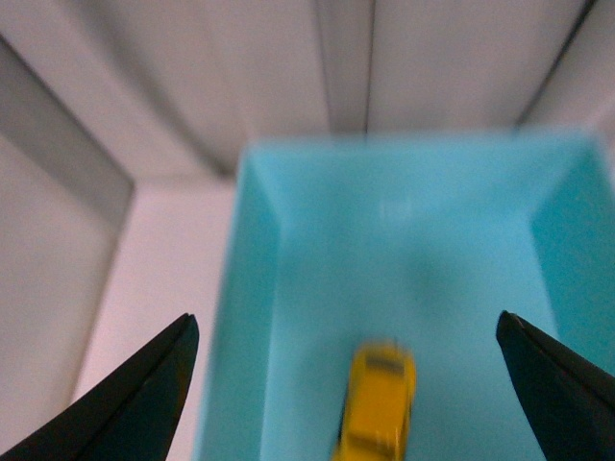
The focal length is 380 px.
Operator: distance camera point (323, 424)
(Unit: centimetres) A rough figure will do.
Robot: 27 centimetres
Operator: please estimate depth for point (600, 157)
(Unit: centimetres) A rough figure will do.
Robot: 25 centimetres
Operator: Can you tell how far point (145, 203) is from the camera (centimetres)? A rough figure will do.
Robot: 42 centimetres
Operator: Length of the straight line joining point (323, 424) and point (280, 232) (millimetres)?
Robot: 166 millimetres
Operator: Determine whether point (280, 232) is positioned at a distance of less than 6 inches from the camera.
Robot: nope
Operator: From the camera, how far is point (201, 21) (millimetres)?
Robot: 255 millimetres
